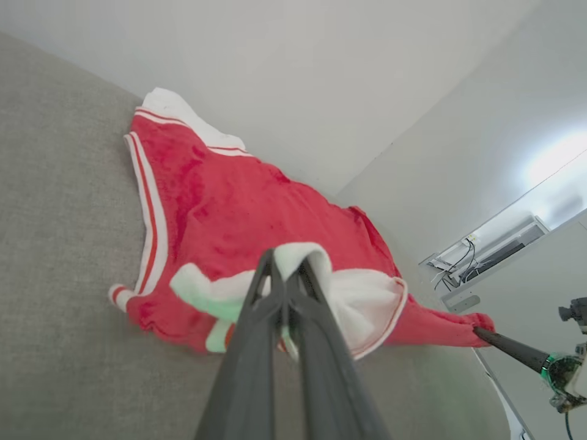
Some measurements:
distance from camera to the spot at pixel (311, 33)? 53.1 cm
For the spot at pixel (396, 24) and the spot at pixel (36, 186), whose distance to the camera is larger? the spot at pixel (396, 24)
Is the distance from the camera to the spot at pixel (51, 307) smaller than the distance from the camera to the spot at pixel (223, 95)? yes
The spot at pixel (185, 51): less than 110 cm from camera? yes
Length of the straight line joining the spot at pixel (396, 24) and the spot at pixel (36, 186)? 63.9 cm
